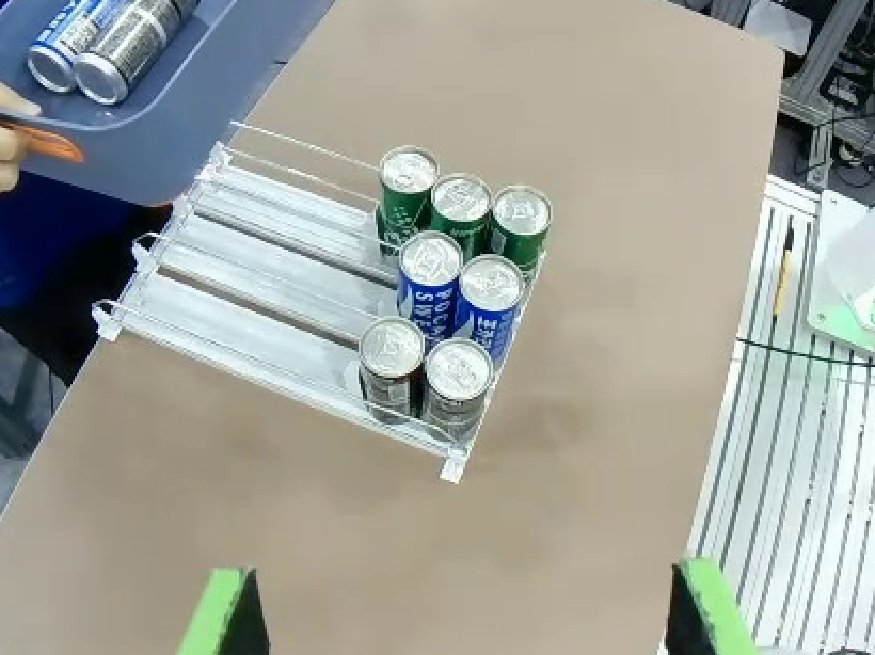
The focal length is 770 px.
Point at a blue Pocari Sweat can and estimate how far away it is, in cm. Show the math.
Location: (491, 280)
Opposite edges: (458, 298), (515, 315)
Size in the image = √((515 − 458)² + (315 − 298)²) = 59 px
True size ≈ 4.7 cm
Depth = focal length × true size ÷ size in the image = 770 × 4.7 ÷ 59 = 61.3 cm
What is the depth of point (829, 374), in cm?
91.9
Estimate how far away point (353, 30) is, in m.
0.913
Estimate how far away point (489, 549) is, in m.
0.653
